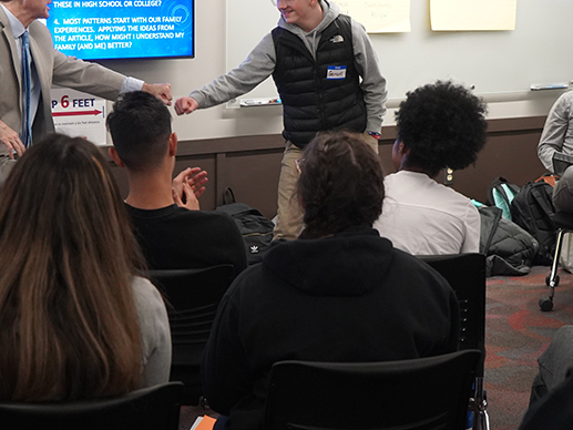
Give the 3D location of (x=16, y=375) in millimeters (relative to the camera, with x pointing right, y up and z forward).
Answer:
(-473, -280, 1438)

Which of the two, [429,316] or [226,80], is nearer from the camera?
[429,316]

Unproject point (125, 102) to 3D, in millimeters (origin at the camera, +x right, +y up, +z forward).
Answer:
(-504, 353, 2592)

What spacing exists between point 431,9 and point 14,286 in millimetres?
4547

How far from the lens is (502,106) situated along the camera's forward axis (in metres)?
6.00

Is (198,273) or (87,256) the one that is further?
(198,273)

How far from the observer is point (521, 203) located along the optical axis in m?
5.67

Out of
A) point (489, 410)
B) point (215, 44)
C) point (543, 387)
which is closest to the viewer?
point (543, 387)

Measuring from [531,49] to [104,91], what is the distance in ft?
10.9

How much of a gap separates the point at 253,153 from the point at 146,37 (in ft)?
3.24

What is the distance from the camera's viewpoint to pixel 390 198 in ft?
8.44

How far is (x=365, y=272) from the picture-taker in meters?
1.66

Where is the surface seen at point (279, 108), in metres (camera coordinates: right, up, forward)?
(-0.04, 0.66, 5.18)

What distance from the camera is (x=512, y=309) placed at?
15.1 ft

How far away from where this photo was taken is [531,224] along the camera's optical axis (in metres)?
5.60

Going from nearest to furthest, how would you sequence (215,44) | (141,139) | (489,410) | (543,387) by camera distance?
(543,387)
(141,139)
(489,410)
(215,44)

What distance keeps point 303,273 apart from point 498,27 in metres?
4.62

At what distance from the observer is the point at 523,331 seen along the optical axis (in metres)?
4.26

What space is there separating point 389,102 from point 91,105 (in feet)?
6.48

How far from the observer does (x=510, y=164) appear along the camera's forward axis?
241 inches

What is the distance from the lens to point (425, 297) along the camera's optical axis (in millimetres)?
1736

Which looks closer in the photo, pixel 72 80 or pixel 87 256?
pixel 87 256

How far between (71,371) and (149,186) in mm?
1060
